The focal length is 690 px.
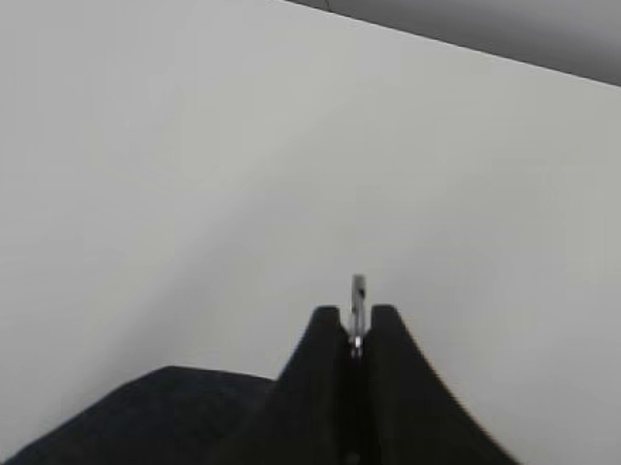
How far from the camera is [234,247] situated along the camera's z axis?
0.401 metres

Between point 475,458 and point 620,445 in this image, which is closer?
point 475,458

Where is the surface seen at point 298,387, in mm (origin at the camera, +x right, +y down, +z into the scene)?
(-1, 20, 91)

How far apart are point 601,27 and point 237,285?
0.824 feet

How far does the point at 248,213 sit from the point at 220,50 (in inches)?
5.97

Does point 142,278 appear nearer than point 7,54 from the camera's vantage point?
Yes

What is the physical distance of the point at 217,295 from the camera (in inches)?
15.23

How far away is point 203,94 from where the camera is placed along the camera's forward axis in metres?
0.480

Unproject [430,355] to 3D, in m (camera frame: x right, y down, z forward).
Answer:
(0.057, 0.058, 0.329)

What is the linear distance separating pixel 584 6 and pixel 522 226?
0.443ft

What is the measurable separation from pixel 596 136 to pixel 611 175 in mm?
27

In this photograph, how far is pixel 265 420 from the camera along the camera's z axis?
84 millimetres

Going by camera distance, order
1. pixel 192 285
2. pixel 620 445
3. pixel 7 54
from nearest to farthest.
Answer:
pixel 620 445 → pixel 192 285 → pixel 7 54

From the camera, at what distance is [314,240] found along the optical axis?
386 millimetres

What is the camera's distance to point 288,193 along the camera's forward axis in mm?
410

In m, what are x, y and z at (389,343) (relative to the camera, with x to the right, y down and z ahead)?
(0.011, 0.016, 0.101)

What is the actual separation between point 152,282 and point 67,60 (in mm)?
237

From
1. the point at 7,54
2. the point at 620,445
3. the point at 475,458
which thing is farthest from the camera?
the point at 7,54

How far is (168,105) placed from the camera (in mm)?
485

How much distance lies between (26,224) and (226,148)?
13.8 cm

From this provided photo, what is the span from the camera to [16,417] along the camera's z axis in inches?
15.16

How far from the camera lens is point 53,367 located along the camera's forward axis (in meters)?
0.395
